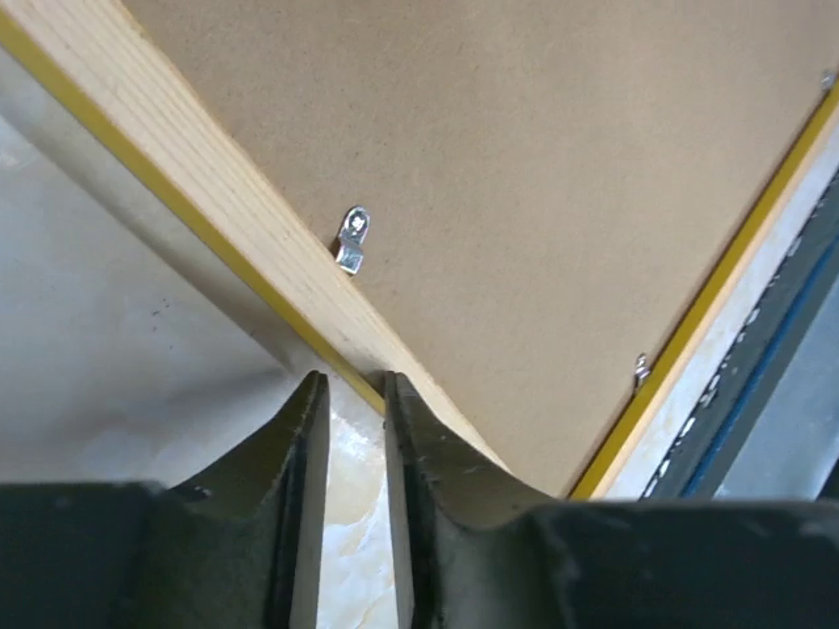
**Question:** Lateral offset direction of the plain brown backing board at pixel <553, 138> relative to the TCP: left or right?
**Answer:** Right.

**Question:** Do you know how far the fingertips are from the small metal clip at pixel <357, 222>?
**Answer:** 0.043 m.

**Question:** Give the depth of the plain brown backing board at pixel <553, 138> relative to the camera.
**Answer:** 0.188 m.

